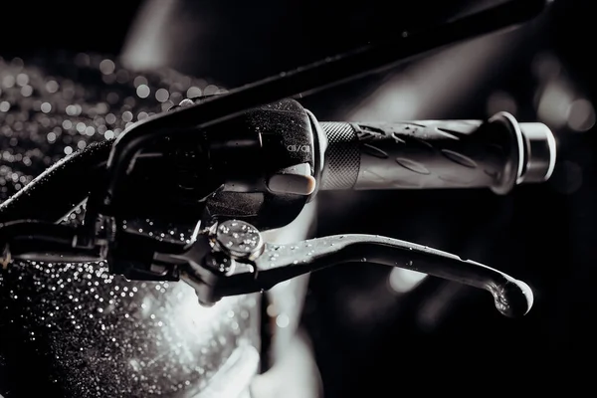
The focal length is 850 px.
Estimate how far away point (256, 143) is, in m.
0.405
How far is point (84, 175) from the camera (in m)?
0.408
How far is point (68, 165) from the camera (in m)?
0.410
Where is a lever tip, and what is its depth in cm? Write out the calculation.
Location: (513, 298)
Endpoints: (495, 298), (532, 298)
Size in pixels = 532 - 495 = 37 px
Actual size ≈ 1.8 cm
Distance = focal length * actual size / size in pixels = 850 * 1.8 / 37 = 41.4 cm
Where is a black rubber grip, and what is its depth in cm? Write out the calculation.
Location: (436, 154)
Endpoints: (324, 156), (553, 152)
Size in pixels = sqrt((553 - 324)^2 + (156 - 152)^2) = 229 px
Actual size ≈ 12.1 cm
Distance = focal length * actual size / size in pixels = 850 * 12.1 / 229 = 44.9 cm
